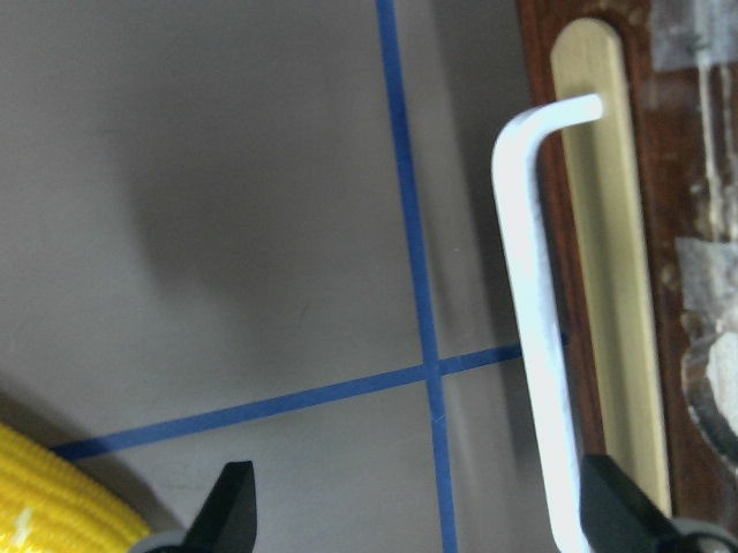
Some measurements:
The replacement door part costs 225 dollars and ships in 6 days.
Operator: How far is the surface at (633, 236) away from the white handle at (533, 322)?
Robot: 42 mm.
Operator: Could you estimate how far the white handle at (533, 322) is from the camera?
Robot: 171 mm.
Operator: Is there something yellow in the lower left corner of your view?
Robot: Yes, a ribbed yellow object is there.
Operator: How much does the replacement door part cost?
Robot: The replacement door part costs 225 dollars.
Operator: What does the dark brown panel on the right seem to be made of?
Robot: Dark, polished wood.
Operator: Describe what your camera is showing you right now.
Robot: I see a grey surface crossed by blue lines that meet near the middle. On the right, a white handle runs alongside a dark brown panel with a tan strip and some clear pieces on it. A ribbed yellow object sits in the lower left corner, and dark gripper tips show along the bottom edge.
